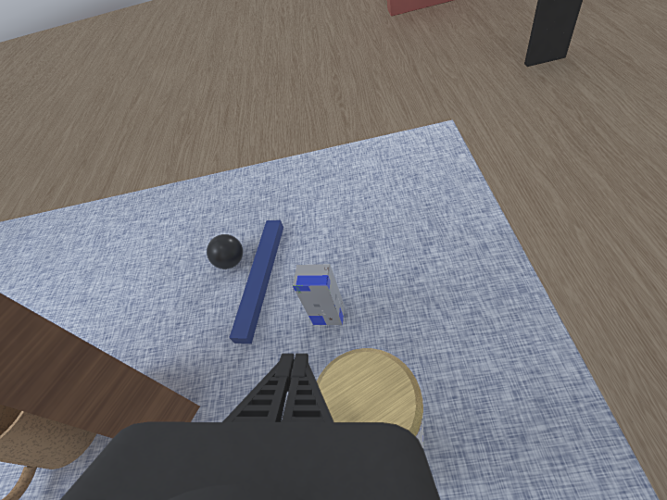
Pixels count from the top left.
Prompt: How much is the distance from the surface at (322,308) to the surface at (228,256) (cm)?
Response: Approximately 14 cm.

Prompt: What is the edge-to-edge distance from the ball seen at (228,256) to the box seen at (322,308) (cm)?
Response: Approximately 11 cm.

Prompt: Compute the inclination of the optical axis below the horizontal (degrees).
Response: Approximately 51°.

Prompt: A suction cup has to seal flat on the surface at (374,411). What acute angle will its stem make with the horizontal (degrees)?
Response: Approximately 90°.

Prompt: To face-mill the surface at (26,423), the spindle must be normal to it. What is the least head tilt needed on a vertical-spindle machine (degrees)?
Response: Approximately 90°.

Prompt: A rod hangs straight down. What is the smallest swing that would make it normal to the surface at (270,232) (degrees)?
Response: Approximately 1°.

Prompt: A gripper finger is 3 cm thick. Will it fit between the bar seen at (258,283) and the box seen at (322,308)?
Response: Yep.

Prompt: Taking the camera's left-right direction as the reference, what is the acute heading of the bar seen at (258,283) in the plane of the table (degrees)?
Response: Approximately 82°.

